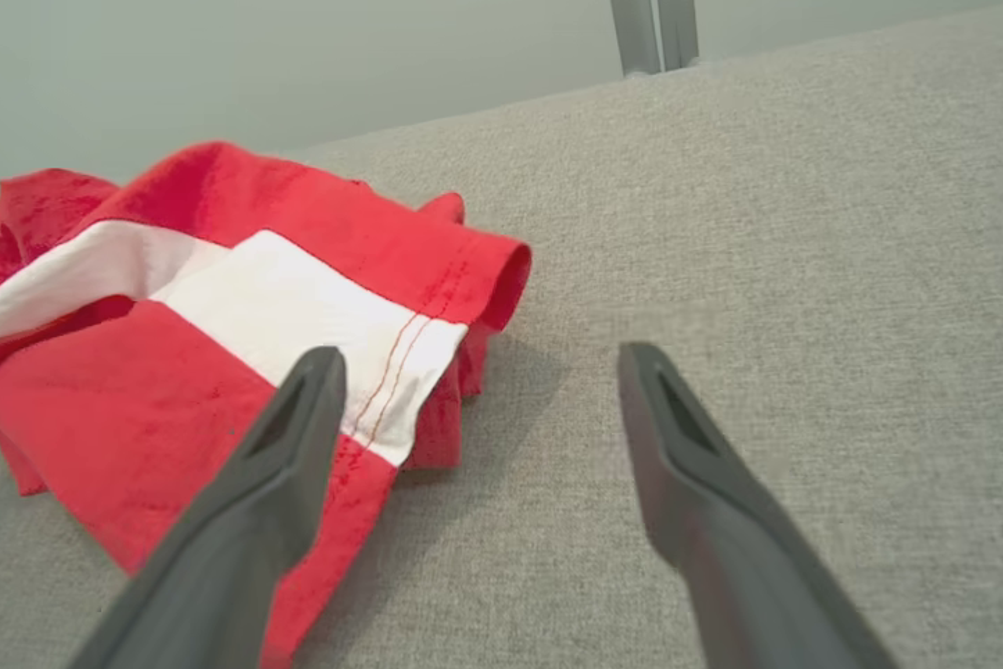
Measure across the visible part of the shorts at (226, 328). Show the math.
Actual size ≈ 12.9 cm
Opposite edges: (82, 525), (337, 177)
Size in pixels = √((337 - 82)² + (525 - 177)²) = 431 px
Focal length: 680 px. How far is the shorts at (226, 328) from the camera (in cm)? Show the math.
Distance from the camera = focal length × actual size / size in pixels = 680 × 12.9 / 431 = 20.4 cm
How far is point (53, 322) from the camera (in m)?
0.24
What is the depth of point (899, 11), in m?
0.59
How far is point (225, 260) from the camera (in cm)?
22.1
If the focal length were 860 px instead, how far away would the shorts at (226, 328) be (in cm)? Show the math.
Distance from the camera = focal length × actual size / size in pixels = 860 × 12.9 / 431 = 25.7 cm
